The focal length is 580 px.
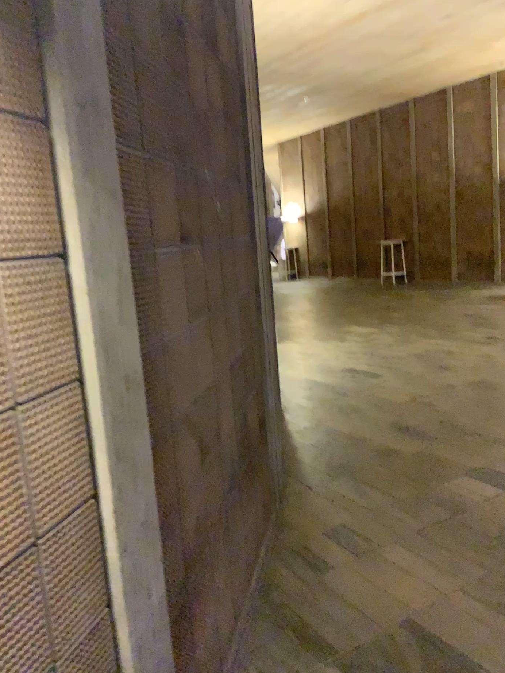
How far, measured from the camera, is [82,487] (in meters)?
1.19

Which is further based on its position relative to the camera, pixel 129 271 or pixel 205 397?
pixel 205 397

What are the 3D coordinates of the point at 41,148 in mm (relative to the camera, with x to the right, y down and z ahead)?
(-399, -356, 1091)

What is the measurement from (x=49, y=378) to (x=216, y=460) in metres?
1.20

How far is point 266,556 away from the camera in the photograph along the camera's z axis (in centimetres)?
282

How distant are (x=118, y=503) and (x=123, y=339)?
0.37 m

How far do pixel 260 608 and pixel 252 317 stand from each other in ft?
4.42

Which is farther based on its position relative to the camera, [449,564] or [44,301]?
[449,564]

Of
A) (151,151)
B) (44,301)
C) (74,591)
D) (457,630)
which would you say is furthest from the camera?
(457,630)

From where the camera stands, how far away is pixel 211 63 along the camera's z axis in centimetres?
236

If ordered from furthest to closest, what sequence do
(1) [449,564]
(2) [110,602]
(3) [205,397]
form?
(1) [449,564], (3) [205,397], (2) [110,602]

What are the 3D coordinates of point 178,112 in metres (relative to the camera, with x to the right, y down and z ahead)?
(-0.24, -0.73, 1.89)

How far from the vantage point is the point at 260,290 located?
3.16 m

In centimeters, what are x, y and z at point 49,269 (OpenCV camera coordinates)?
(-38, -13, 110)

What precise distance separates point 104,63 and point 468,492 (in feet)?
9.76

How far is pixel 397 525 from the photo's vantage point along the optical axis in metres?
3.04

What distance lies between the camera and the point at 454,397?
4922 mm

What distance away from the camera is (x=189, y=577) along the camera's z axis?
183 cm

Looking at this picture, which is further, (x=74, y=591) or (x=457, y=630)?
(x=457, y=630)

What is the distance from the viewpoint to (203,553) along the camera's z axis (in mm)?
1964

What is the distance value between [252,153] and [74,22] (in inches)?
84.0

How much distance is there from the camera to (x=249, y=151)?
3.13 metres

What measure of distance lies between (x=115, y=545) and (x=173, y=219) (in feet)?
3.19
